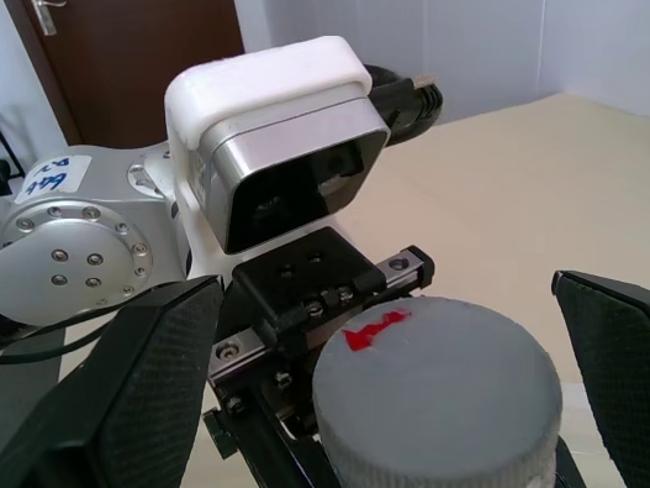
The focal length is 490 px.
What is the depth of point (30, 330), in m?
0.214
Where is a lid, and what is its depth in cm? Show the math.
Location: (439, 394)
Edges: (313, 403), (560, 403)
Size in pixels = 560 - 313 = 247 px
Physical size ≈ 4.4 cm
Distance from the camera = focal length × physical size / size in pixels = 490 × 4.4 / 247 = 8.7 cm
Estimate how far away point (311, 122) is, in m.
0.104
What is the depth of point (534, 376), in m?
0.088
